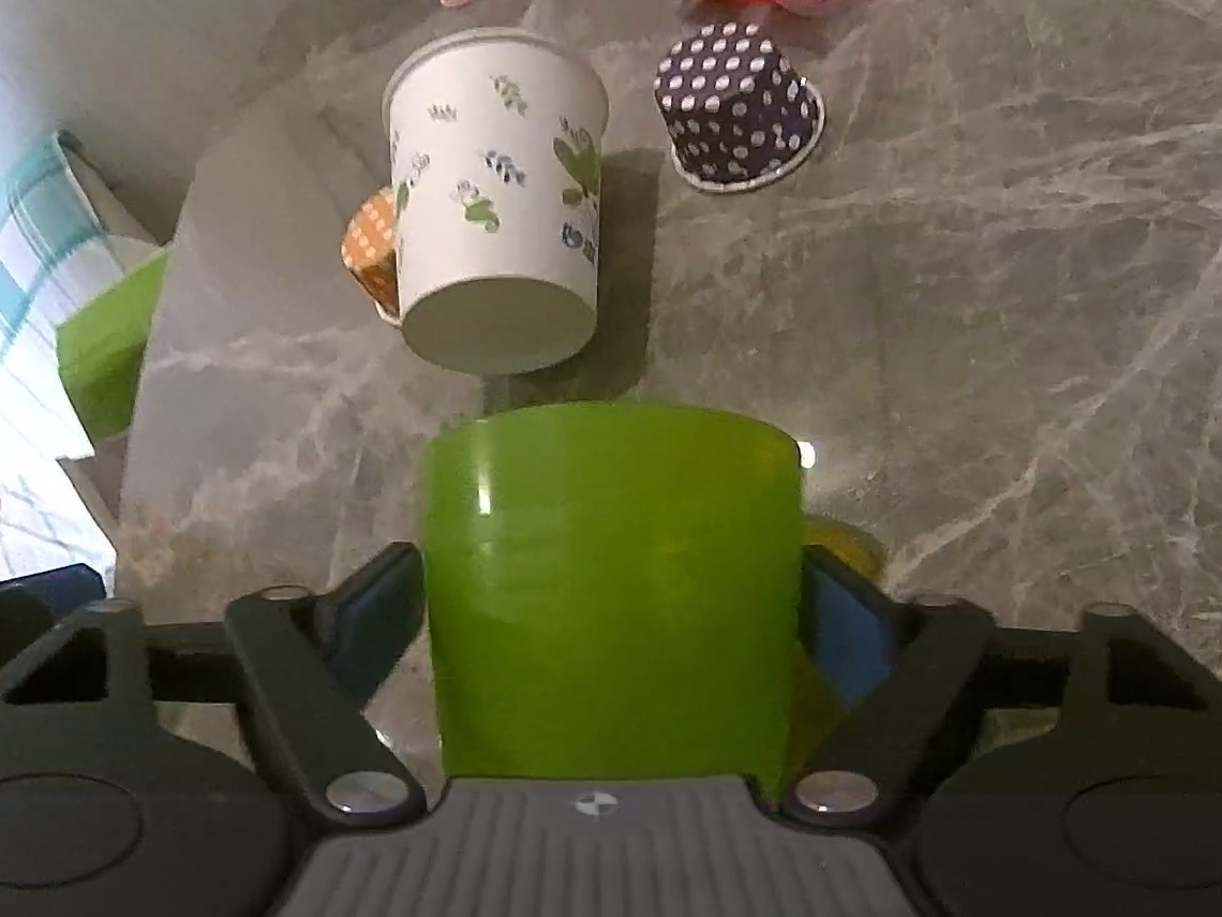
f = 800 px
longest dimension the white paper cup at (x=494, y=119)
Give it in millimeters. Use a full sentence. The real-world length of the white paper cup at (x=494, y=119) comes to approximately 99 millimeters.
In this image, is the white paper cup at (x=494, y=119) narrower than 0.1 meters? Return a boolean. true
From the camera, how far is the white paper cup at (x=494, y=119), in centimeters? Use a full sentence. The camera sees the white paper cup at (x=494, y=119) at a depth of 20.5 centimeters.
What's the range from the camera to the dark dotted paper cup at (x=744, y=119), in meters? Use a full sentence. The range from the camera to the dark dotted paper cup at (x=744, y=119) is 0.211 meters.
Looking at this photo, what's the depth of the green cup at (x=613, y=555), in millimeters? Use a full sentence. The range from the camera to the green cup at (x=613, y=555) is 103 millimeters.
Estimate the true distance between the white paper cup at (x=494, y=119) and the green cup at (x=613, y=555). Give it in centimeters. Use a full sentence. The direct distance between the white paper cup at (x=494, y=119) and the green cup at (x=613, y=555) works out to 14.0 centimeters.
